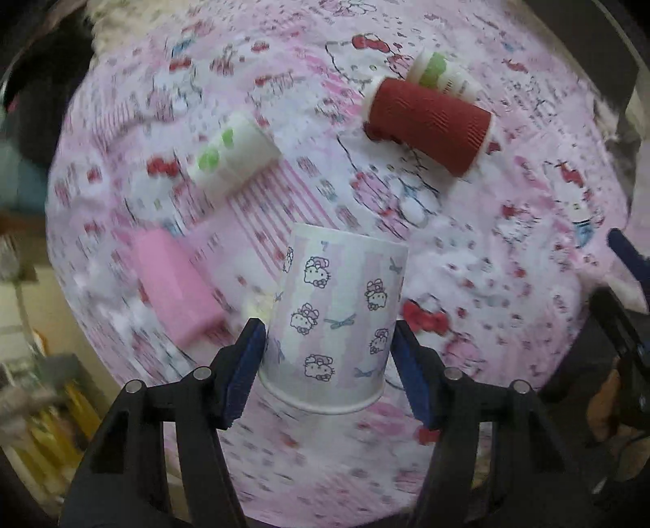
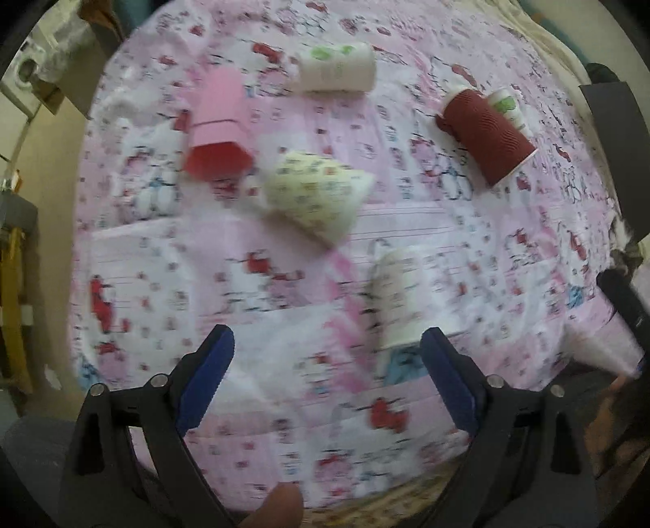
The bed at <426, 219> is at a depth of 24.7 cm.
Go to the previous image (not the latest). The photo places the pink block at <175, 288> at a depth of 20.1 cm.
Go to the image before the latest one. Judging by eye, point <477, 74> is 23.4 cm from the camera.
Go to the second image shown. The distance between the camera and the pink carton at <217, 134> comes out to 17.2 cm.
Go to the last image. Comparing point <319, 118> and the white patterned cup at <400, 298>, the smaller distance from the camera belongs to the white patterned cup at <400, 298>.
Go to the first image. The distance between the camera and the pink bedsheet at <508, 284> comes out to 23.3 cm.
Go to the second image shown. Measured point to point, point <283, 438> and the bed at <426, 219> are 25.2 cm apart.
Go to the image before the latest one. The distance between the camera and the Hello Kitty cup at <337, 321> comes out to 8.8 cm.
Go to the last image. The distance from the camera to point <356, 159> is 24.6 cm.
